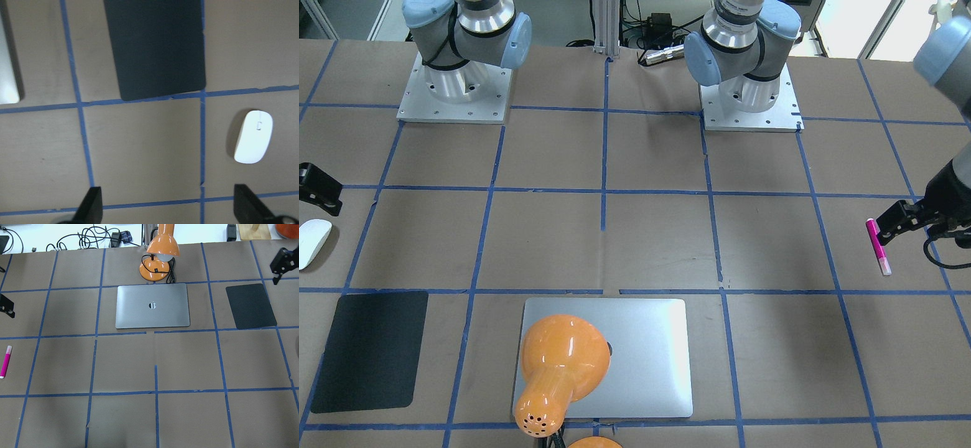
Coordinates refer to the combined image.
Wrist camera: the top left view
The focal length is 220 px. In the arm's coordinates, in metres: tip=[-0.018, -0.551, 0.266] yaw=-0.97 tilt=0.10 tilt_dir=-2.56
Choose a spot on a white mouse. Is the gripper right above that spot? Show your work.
White mouse: pixel (253, 137)
Where the gripper would land: (157, 112)
Gap right in the image ≈ 0.184 m
Gap up in the image ≈ -0.050 m
Image right, in the arm's axes = (cos(yaw), sin(yaw)) = (cos(-0.97), sin(-0.97)) = (0.565, -0.825)
Image up, in the arm's axes = (-sin(yaw), cos(yaw)) = (0.825, 0.565)
Move = gap right × image right + gap up × image up = 0.184 × (0.565, -0.825) + (-0.050) × (0.825, 0.565) = (0.063, -0.180) m
New position = tip + move = (-0.018, -0.551) + (0.063, -0.180) = (0.045, -0.731) m
Length of the move = √(0.063² + (-0.180)²) = 0.191 m
Lined up (within 0.02 m)? 0.191 ≥ 0.02, so no
